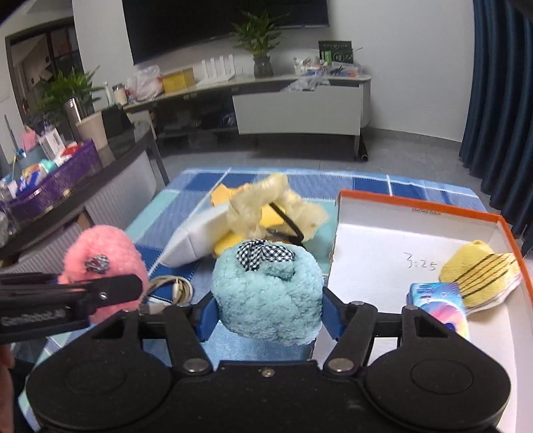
Query: Is there a small colourful packet in view? (Y/N)
Result: Y
Query: Is there a fluffy teal scrunchie in view? (Y/N)
Result: Y
Query: At which pixel can you see the orange-rimmed white box, and how far away, in centimetres? Don't guess: give 'absent' if it isn't shown.
Result: [416, 233], 27.2 centimetres
